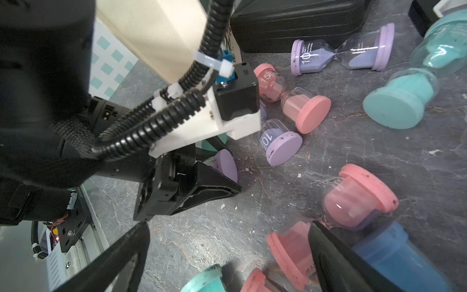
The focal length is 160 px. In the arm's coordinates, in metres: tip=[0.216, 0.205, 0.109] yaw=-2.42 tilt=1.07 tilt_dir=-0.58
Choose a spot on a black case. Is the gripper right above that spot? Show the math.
Black case: pixel (291, 22)
Going straight down, the gripper lands at: (262, 239)
Offset right in the picture ≈ 0.070 m
Offset up in the picture ≈ 0.242 m
Picture right, in the arm's axes = (cos(yaw), sin(yaw)) = (cos(-2.42), sin(-2.42)) = (-0.751, -0.661)
Picture up, in the arm's axes = (-sin(yaw), cos(yaw)) = (0.661, -0.751)
Move = offset right * picture right + offset up * picture up = 0.070 * (-0.751, -0.661) + 0.242 * (0.661, -0.751) = (0.107, -0.228) m
Goal = tip + move = (0.216, 0.205) + (0.107, -0.228) = (0.323, -0.023) m
Length of the move = sqrt(0.107^2 + (-0.228)^2) = 0.252 m
Lined up (within 0.02 m)? 0.252 >= 0.02, so no
